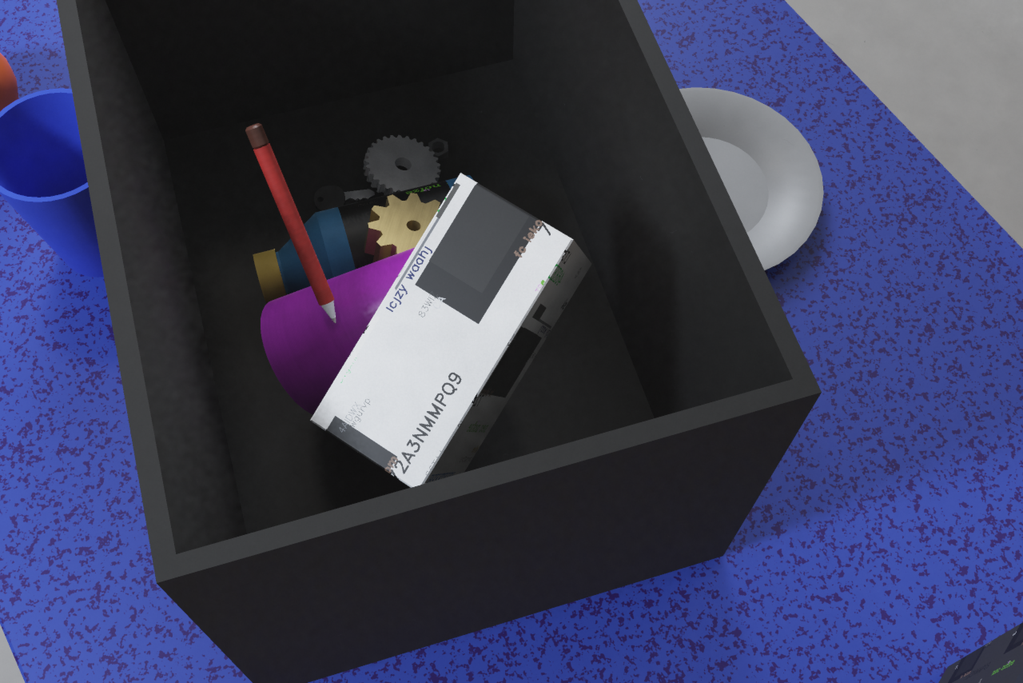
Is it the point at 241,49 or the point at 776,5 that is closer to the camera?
the point at 241,49

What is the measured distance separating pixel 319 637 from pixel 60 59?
0.479 m

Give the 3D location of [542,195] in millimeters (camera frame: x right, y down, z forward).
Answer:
(20, -95, 754)

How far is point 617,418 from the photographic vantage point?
68.3 cm

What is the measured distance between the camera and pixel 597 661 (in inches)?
24.46

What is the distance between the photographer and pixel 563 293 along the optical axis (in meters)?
0.547

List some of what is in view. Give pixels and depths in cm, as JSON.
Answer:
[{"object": "box", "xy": [452, 337], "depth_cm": 50.7}, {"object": "pen", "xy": [291, 217], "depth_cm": 57.0}]

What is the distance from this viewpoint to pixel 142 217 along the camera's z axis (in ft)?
1.870

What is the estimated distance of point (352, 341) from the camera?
23.38 inches

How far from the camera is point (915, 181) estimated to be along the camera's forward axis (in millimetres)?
766

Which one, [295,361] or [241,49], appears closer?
[295,361]

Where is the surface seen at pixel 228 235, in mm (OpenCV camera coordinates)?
(-180, -67, 737)

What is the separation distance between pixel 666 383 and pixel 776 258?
0.451 ft

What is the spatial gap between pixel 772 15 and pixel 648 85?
0.342m

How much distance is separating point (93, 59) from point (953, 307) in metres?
0.517

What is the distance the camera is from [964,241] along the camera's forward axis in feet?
2.446

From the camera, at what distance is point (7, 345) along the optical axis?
0.703m

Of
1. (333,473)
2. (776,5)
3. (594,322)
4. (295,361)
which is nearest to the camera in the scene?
(295,361)
